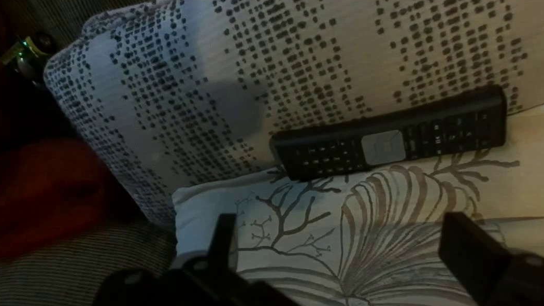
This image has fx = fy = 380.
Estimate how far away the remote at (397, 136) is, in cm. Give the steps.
Actual size ~ 19.5 cm
Edge pixels: (281, 162), (506, 113)
Size in the image = sqrt((506 - 281)**2 + (162 - 113)**2) = 230 px
Depth = focal length * actual size / size in the image = 380 * 19.5 / 230 = 32.2 cm
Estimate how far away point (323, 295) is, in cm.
30.5
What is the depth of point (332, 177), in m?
0.370
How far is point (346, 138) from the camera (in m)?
0.347
